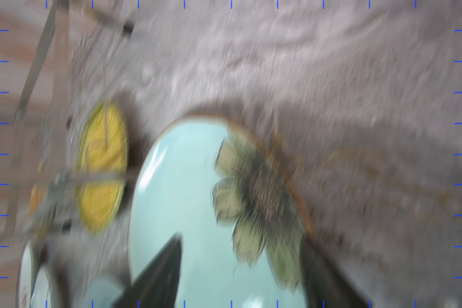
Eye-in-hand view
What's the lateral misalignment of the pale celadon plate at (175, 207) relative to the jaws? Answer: Left 0.063m
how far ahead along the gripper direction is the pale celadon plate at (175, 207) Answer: Roughly 0.075m
